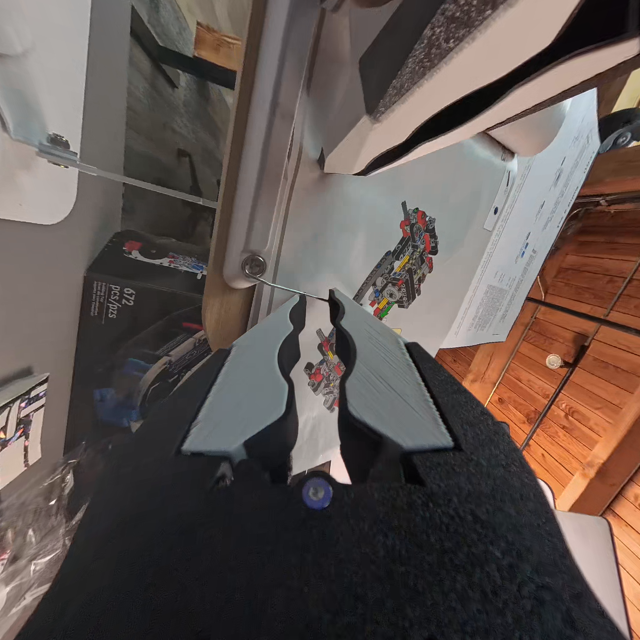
Input: Give the 3D distance separating the spot at x=243, y=267 and the black set box near x=138, y=312.
(A) 60 cm
(B) 35 cm
(C) 20 cm
(D) 104 cm
Output: C
Input: Which of the spot at x=144, y=410 or the spot at x=0, y=211 is the shorter distance from the camera?
(A) the spot at x=0, y=211
(B) the spot at x=144, y=410
Output: A
Input: What depth would a depth sensor at the camera report for the black set box near x=138, y=312?
(A) 13 cm
(B) 27 cm
Output: B
Input: What depth does the camera see the spot at x=284, y=337 at?
(A) 25 cm
(B) 16 cm
(C) 39 cm
(D) 10 cm
Output: D
Input: Which is the far one, the spot at x=613, y=106 or the spot at x=132, y=424?
(A) the spot at x=132, y=424
(B) the spot at x=613, y=106
Output: B
Input: Range to the spot at x=480, y=28?
(A) 9 cm
(B) 5 cm
(C) 3 cm
Output: B
Input: distance from camera to the spot at x=243, y=267?
(A) 21 cm
(B) 12 cm
(C) 7 cm
Output: B
